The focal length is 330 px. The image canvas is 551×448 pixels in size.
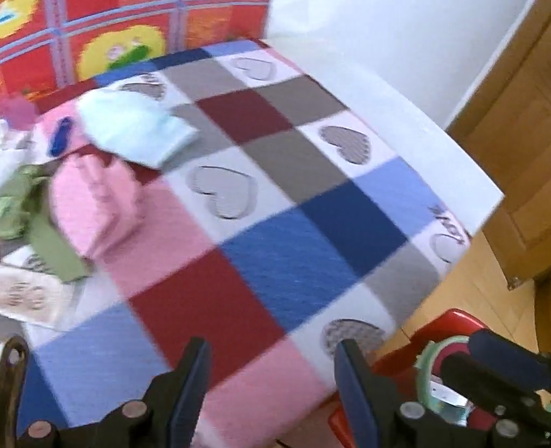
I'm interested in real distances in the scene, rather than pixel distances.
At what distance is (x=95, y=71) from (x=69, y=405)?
0.35 meters

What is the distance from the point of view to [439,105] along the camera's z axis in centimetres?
126.6

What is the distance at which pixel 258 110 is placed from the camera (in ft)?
1.08

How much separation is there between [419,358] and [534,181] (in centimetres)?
119.7

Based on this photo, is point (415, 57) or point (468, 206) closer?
point (468, 206)

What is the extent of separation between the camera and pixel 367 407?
0.243 ft

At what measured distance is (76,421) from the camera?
0.14 meters

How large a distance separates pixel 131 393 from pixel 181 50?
401 millimetres

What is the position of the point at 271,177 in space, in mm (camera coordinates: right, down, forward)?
(-3, -40, 278)

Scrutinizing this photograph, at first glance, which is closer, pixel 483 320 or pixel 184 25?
pixel 184 25

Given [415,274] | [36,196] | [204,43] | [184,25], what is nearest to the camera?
[36,196]

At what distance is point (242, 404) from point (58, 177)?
205mm

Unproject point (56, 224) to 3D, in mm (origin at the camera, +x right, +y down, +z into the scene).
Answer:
(-157, -4, 201)

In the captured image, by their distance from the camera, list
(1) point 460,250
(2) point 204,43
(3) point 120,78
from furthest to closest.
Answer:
1. (2) point 204,43
2. (3) point 120,78
3. (1) point 460,250

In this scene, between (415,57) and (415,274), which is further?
(415,57)

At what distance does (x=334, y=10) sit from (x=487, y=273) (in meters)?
1.39

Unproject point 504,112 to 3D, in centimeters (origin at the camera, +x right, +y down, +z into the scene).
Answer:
(108.6, -56.8, 124.1)

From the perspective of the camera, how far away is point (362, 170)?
1.030 feet

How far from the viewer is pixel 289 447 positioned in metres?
0.78

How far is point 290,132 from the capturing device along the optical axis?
32.0 cm

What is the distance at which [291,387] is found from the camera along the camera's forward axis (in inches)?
7.32

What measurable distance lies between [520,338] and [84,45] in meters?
1.79

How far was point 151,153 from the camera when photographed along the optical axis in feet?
0.81
